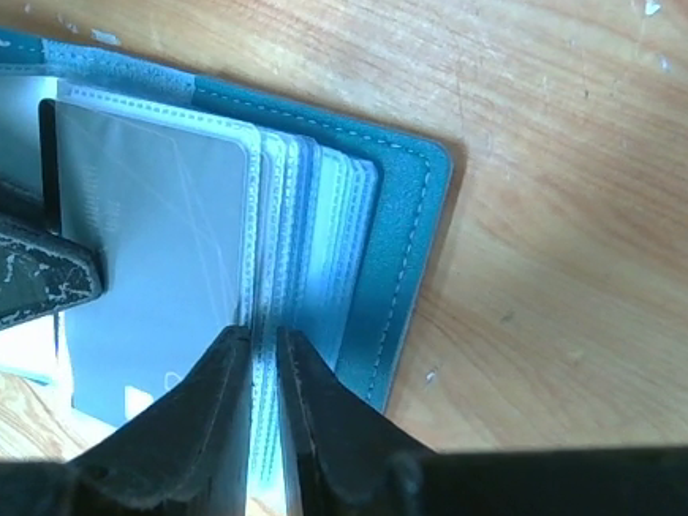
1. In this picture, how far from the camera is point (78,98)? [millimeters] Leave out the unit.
144
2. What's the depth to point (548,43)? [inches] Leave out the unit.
4.7
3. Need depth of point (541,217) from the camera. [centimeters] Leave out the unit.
12.8
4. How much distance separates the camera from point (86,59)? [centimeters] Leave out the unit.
15.8
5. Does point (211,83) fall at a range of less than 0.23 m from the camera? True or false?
True
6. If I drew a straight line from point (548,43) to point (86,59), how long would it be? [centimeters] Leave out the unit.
10.5
